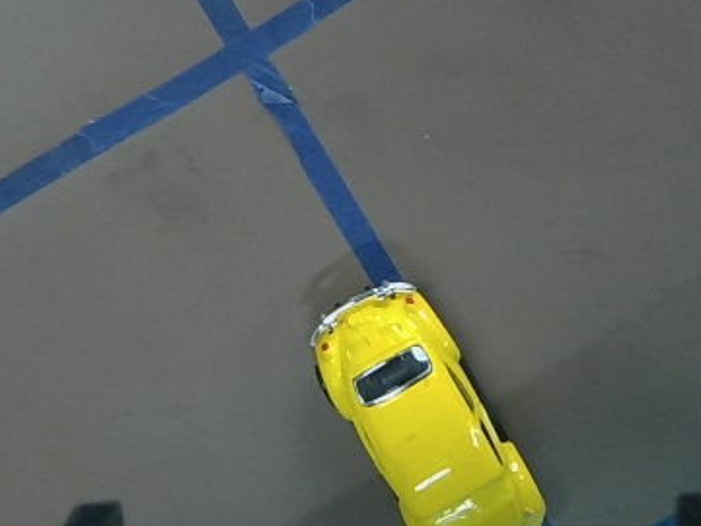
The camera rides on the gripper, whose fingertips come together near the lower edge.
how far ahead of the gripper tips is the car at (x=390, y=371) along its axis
Approx. 5.4in.
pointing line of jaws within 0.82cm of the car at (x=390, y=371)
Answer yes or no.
no
